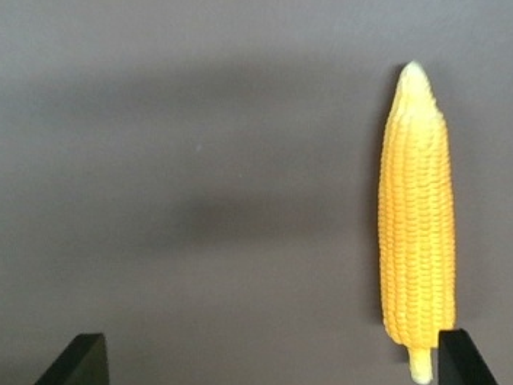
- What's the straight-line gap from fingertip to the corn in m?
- 0.191m
